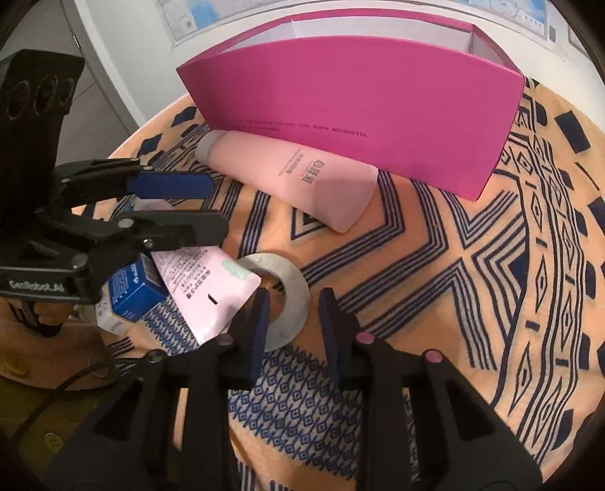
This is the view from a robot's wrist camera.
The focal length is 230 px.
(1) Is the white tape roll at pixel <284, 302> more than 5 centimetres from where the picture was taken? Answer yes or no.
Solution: yes
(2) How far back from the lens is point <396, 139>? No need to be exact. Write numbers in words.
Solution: fourteen centimetres
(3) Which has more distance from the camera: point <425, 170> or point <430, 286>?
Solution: point <425, 170>
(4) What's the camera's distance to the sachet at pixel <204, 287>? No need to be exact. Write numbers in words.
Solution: twelve centimetres
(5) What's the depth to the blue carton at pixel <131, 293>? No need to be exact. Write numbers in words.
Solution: thirteen centimetres
